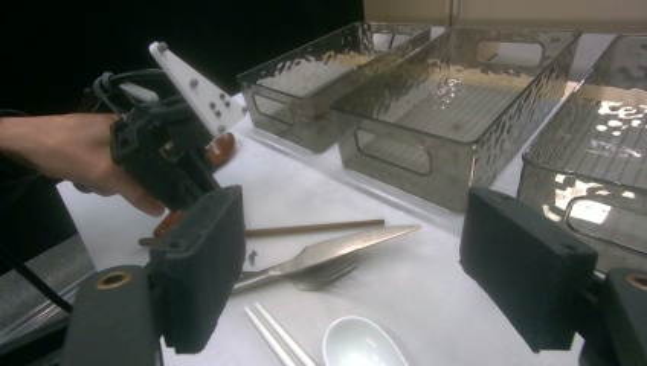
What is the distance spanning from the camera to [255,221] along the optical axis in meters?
0.339

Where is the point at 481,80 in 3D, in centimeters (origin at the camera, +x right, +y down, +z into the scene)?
(22.2, -14.5, 46.3)

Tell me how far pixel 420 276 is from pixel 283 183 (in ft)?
0.617

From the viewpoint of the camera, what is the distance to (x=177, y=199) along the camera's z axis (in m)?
0.264

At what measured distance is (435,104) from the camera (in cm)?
44.8

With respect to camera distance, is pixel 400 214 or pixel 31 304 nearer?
pixel 400 214

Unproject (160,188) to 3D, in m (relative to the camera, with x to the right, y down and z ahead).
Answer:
(-0.125, 0.004, 0.255)

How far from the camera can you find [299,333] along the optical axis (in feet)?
0.779

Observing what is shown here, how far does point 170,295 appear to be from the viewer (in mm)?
62

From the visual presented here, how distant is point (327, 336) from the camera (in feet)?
0.682

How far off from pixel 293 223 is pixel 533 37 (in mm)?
361

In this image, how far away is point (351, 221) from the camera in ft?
1.015

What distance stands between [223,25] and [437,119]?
1.147 metres

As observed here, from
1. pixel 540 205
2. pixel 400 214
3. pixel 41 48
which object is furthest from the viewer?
pixel 41 48

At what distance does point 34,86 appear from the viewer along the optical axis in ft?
3.196

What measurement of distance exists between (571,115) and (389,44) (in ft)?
1.092

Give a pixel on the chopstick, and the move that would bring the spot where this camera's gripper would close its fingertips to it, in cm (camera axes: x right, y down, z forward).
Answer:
[321, 226], offset (-1.1, 3.4, 20.0)

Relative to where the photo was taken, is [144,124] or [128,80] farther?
[128,80]
